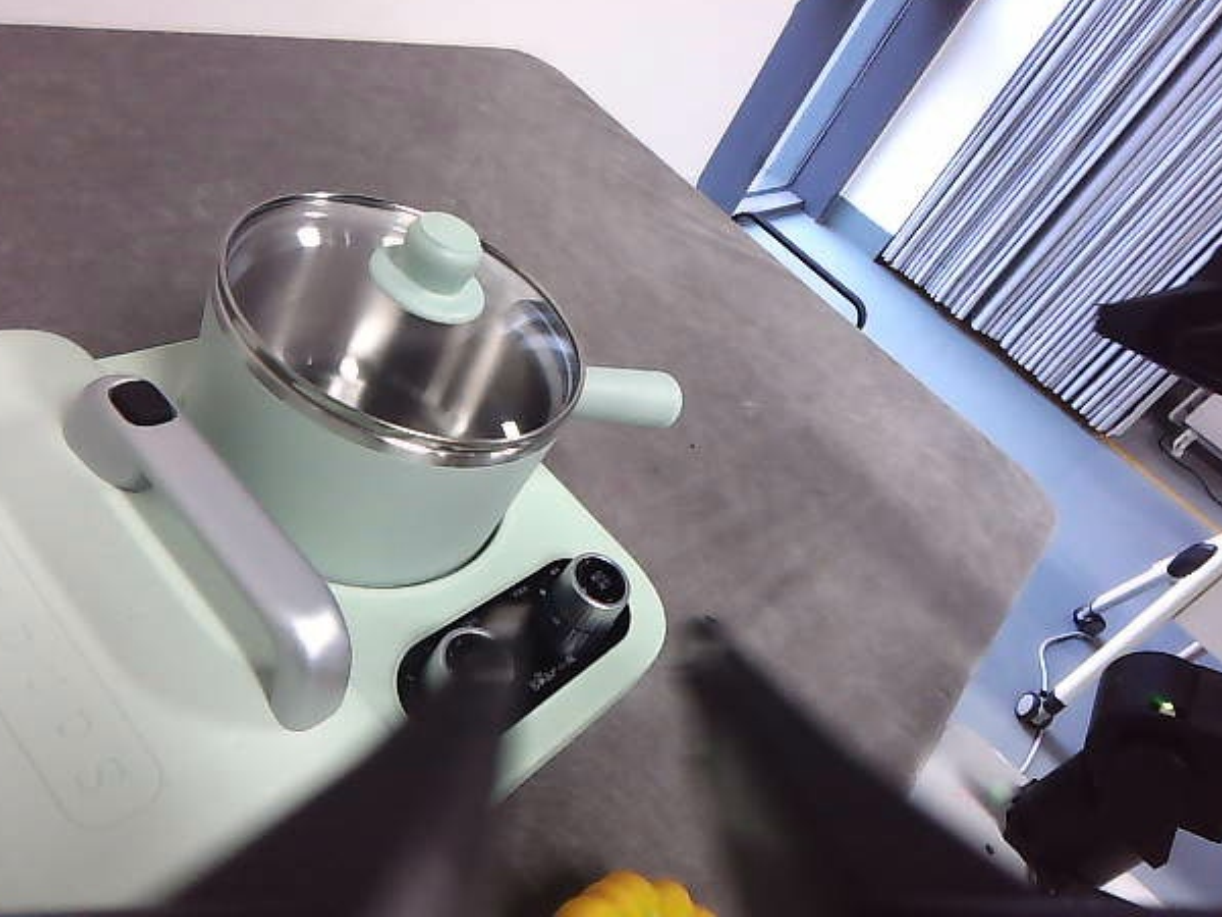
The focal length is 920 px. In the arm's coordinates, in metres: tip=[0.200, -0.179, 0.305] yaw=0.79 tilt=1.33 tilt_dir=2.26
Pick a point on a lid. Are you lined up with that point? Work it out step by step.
Lid: at (373, 310)
Going straight down, the gripper lands: below the image
Error right in the image ≈ -0.055 m
Error up in the image ≈ 0.246 m
Image right, in the arm's axes = (cos(yaw), sin(yaw)) = (cos(0.79), sin(0.79)) = (0.704, 0.710)
Image up, in the arm's axes = (-sin(yaw), cos(yaw)) = (-0.710, 0.704)
Move = error right × image right + error up × image up = -0.055 × (0.704, 0.710) + 0.246 × (-0.710, 0.704) = (-0.213, 0.134) m
Goal = tip + move = (0.200, -0.179) + (-0.213, 0.134) = (-0.013, -0.045) m
Distance to move = √((-0.213)² + 0.134²) = 0.252 m
Lined up (within 0.02 m)? 0.252 ≥ 0.02, so no
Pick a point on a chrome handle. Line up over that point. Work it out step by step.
Chrome handle: at (125, 428)
Going straight down, the gripper lands: below the image
Error right in the image ≈ -0.116 m
Error up in the image ≈ 0.168 m
Image right, in the arm's axes = (cos(yaw), sin(yaw)) = (cos(0.79), sin(0.79)) = (0.704, 0.710)
Image up, in the arm's axes = (-sin(yaw), cos(yaw)) = (-0.710, 0.704)
Move = error right × image right + error up × image up = -0.116 × (0.704, 0.710) + 0.168 × (-0.710, 0.704) = (-0.201, 0.036) m
Goal = tip + move = (0.200, -0.179) + (-0.201, 0.036) = (-0.001, -0.143) m
Distance to move = √((-0.201)² + 0.036²) = 0.204 m
Lined up to begin with (within 0.02 m)? 0.204 ≥ 0.02, so no
